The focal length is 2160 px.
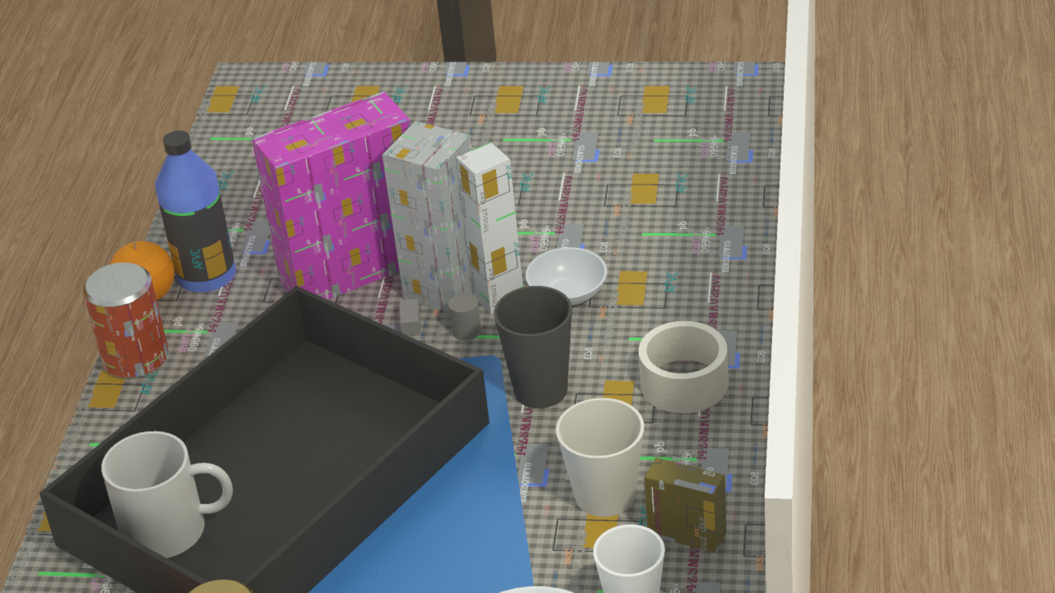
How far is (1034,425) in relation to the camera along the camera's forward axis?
3.287 metres

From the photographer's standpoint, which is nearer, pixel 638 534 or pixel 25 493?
pixel 638 534

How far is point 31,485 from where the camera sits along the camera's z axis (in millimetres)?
3359

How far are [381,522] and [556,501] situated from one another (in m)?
0.177

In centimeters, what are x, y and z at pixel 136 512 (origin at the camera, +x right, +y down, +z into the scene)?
(-38.1, 21.1, 210.7)

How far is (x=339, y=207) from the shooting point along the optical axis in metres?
2.386

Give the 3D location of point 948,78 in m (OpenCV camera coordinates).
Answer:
(0.783, -0.405, 4.020)

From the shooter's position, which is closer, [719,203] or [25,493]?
[719,203]

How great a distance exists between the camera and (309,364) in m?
2.360

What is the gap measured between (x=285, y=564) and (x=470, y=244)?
0.479 metres

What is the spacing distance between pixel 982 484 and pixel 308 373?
1261 millimetres

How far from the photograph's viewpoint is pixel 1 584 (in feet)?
10.495

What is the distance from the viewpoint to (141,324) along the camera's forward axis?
2.328 metres

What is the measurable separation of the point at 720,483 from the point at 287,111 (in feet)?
3.094

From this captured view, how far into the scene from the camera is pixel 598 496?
2.125 m

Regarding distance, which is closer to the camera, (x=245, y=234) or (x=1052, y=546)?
(x=245, y=234)

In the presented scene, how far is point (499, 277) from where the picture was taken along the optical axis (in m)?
2.383

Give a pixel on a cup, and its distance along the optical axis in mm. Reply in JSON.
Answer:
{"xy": [536, 343], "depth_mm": 2208}
